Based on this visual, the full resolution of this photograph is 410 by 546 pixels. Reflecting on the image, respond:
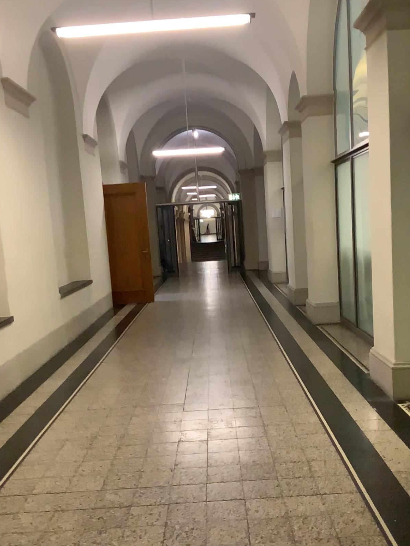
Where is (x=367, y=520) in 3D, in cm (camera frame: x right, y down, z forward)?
(77, 118, 254)

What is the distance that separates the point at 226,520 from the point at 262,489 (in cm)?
35

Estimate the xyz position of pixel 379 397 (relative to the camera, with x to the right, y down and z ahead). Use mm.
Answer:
(1399, 999, 4305)

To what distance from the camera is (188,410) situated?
4.23 metres

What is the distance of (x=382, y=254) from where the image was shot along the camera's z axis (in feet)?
14.2

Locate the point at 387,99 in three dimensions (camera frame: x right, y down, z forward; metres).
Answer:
(1.36, -1.30, 4.09)

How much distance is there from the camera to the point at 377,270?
4.43 meters

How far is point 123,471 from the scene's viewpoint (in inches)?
127

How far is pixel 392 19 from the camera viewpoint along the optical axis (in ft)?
13.2

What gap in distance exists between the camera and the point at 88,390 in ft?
16.1

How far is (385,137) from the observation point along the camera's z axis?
415 cm

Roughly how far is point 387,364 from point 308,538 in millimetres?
2084

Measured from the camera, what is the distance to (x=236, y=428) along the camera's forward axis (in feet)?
12.5

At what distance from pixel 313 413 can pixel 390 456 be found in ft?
2.83

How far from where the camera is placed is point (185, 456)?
3385mm

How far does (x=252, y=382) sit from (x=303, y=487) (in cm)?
195
